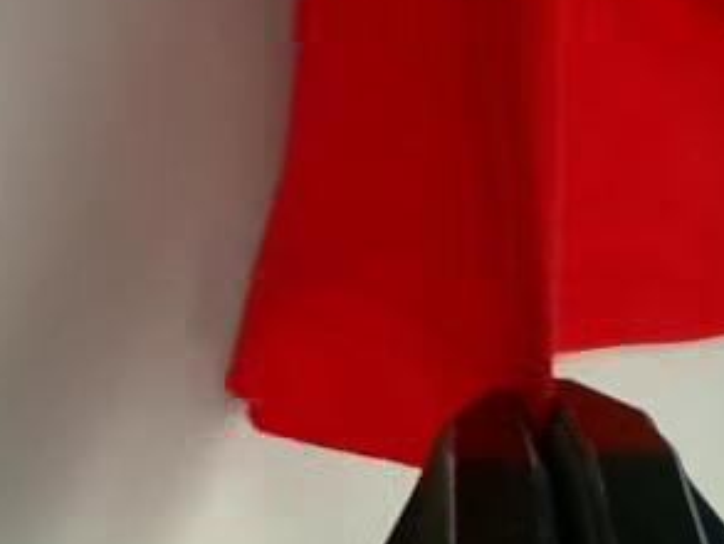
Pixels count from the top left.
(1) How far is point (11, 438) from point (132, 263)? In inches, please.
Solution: 1.1
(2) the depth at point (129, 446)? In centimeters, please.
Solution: 12.5
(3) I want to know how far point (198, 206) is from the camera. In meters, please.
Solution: 0.139
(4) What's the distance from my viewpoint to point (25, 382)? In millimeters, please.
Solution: 116
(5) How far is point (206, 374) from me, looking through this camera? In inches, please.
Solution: 5.3
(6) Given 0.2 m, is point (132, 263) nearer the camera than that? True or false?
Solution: true
